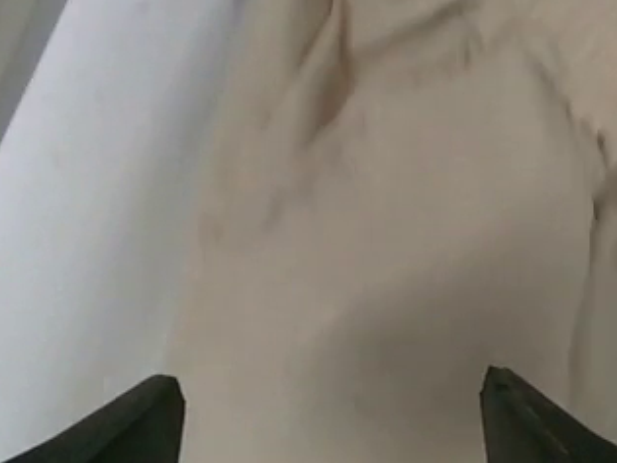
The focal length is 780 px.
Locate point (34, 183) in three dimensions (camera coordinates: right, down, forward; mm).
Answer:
(-134, -23, 389)

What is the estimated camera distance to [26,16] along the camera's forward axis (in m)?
0.363

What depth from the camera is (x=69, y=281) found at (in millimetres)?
388

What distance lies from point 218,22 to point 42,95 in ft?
0.356

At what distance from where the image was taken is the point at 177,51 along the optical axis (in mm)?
328

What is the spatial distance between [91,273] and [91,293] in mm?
10

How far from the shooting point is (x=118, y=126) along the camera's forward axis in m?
0.353

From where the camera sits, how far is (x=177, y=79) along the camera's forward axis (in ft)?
1.084

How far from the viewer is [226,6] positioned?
0.313 metres

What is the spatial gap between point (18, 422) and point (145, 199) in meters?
0.169

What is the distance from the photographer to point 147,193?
13.81 inches

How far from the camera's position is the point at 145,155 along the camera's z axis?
0.347 m

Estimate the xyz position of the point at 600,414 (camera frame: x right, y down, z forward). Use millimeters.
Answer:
(89, 56, 227)

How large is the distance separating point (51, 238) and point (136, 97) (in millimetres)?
92

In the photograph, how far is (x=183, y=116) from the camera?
0.333 metres

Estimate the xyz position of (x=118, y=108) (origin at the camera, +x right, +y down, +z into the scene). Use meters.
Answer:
(-0.083, -0.054, 0.351)
